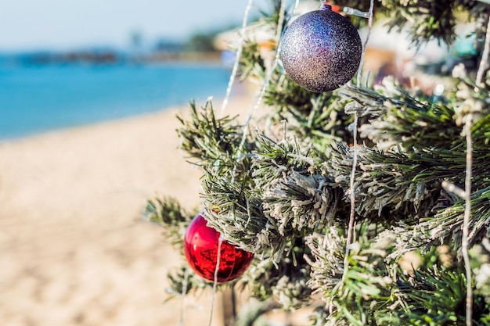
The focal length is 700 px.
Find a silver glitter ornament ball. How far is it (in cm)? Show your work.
Location: (321, 50)
Endpoints: (308, 89), (334, 12)
Apparent span = sqrt((334 - 308)^2 + (89 - 12)^2) = 81 px
Actual span: about 6.6 cm
Depth = focal length * actual span / apparent span = 700 * 6.6 / 81 = 57.0 cm
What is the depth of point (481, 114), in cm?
46.4
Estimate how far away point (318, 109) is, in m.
0.72
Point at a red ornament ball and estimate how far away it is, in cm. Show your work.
Location: (208, 252)
Endpoints: (185, 231), (240, 274)
Apparent span = sqrt((240 - 185)^2 + (274 - 231)^2) = 70 px
Actual span: about 6.4 cm
Depth = focal length * actual span / apparent span = 700 * 6.4 / 70 = 64.0 cm
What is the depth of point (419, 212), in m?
0.59
